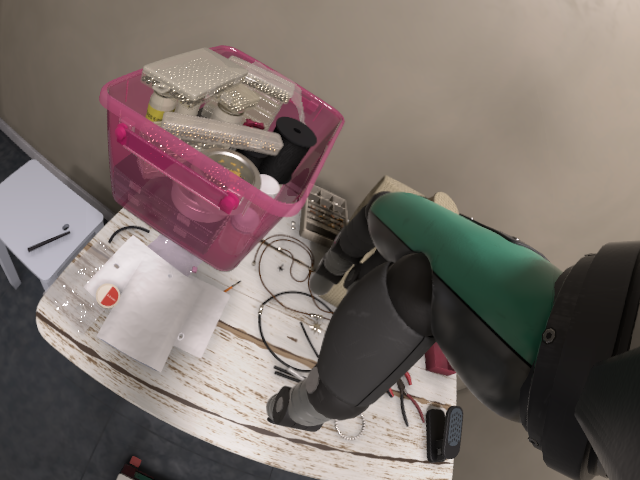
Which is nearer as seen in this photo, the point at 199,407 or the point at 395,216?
the point at 395,216

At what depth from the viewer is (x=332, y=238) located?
2.215 ft

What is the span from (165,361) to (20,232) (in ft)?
1.885

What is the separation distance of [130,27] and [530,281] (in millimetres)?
926

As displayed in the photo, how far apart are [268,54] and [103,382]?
66.6cm

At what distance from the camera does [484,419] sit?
1108 millimetres

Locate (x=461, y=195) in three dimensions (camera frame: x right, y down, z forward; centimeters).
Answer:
(34.8, -10.9, 67.2)

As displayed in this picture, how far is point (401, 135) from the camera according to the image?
2.021 feet

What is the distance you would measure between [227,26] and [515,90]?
2.082 feet

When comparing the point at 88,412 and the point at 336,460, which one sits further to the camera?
the point at 88,412

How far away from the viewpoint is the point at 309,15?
48.3 centimetres

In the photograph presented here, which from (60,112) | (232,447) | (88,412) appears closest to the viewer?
(232,447)

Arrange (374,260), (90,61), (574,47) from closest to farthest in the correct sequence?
(374,260)
(574,47)
(90,61)

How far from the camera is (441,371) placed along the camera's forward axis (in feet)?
1.960

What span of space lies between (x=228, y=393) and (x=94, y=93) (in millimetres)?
962

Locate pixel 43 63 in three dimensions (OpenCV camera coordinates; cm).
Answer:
(-101.8, -65.0, 61.7)

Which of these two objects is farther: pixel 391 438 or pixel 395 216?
pixel 391 438

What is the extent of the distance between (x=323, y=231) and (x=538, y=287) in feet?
1.967

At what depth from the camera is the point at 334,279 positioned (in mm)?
230

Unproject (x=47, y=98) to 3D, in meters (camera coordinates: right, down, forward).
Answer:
(-1.058, -0.549, 0.718)

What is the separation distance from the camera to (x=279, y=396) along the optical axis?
150mm

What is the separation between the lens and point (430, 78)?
0.516 metres

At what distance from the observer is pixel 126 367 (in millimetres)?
311
